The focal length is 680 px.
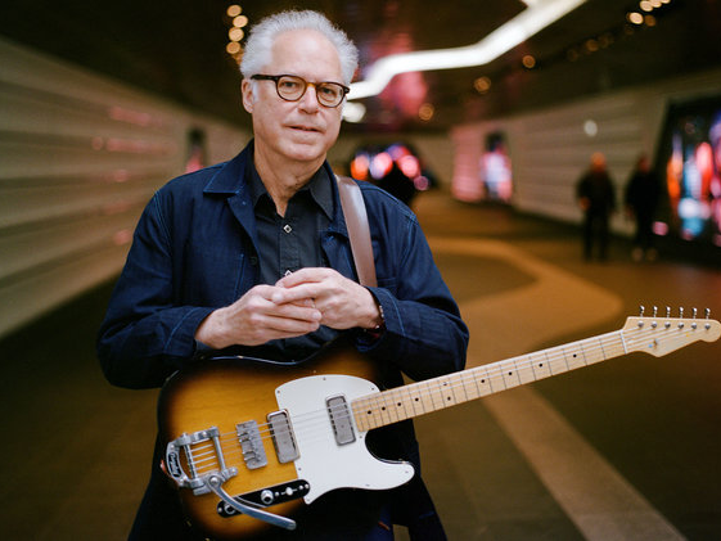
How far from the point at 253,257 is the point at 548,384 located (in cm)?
435

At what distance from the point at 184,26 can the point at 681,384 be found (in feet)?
17.5

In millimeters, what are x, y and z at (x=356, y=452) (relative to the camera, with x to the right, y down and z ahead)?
(-9, 412, 1541)

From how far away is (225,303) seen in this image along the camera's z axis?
5.07 feet

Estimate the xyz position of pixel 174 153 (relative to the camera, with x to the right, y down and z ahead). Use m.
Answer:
(-4.51, -2.83, 16.45)

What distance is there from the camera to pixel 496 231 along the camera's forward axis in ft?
54.7

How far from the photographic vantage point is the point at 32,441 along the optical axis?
453 cm

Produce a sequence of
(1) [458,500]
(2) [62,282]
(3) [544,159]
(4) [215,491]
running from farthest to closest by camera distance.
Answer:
(3) [544,159]
(2) [62,282]
(1) [458,500]
(4) [215,491]

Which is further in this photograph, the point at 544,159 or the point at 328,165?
the point at 544,159

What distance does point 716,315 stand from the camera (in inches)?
253

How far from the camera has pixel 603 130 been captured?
15.9 meters

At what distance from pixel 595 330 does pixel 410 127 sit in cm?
2359

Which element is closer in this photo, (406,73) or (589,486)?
(589,486)

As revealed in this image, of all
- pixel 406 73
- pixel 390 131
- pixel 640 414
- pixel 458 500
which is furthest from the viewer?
pixel 390 131

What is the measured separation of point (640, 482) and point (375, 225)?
2.90 meters

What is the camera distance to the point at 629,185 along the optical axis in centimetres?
1096

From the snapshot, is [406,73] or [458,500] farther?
[406,73]

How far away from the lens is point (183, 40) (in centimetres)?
714

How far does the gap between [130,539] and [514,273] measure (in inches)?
362

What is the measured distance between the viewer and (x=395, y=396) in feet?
5.14

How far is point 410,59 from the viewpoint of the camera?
10249mm

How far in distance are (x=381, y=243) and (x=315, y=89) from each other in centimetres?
40

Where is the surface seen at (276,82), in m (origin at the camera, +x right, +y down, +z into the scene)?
(-0.18, -0.41, 1.49)
